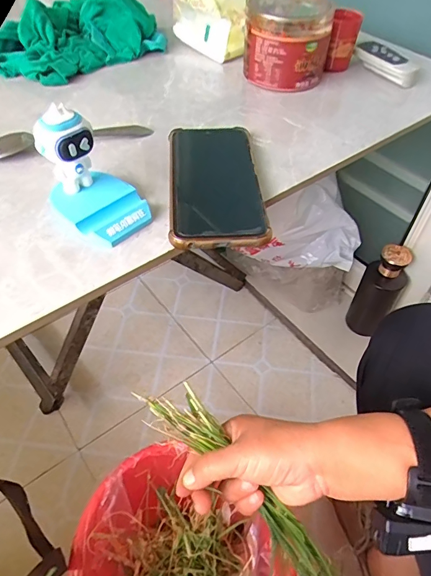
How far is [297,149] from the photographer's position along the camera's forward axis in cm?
39.6

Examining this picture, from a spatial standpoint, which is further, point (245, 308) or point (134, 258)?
point (245, 308)

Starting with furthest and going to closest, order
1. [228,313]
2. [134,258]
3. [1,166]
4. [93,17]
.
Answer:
[228,313] → [93,17] → [1,166] → [134,258]

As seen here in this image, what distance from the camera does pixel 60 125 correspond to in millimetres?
288

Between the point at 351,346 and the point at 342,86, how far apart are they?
524 mm

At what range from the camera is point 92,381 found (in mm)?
812

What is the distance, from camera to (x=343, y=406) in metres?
0.777

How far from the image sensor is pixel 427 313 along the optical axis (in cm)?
41.6

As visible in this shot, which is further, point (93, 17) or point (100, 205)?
point (93, 17)

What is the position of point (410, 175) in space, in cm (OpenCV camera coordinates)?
(33.7, -19.4, 68.2)

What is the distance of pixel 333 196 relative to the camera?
0.747 m

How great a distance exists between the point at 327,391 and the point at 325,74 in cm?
56.4

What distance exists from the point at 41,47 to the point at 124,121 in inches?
6.79

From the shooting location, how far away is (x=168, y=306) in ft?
3.088

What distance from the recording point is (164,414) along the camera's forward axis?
0.342 metres

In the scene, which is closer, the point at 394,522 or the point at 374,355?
the point at 394,522

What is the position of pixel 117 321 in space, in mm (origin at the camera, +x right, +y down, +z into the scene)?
(-219, 76, 898)

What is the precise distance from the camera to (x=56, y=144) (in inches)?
11.47

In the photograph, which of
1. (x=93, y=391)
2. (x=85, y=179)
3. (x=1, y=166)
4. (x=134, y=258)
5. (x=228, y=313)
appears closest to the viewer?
(x=134, y=258)

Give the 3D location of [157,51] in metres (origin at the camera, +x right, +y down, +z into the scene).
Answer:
(-0.077, -0.314, 0.539)

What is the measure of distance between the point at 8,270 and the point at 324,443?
0.880 feet

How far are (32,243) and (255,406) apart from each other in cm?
57.4

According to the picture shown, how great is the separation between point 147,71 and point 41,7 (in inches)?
5.82
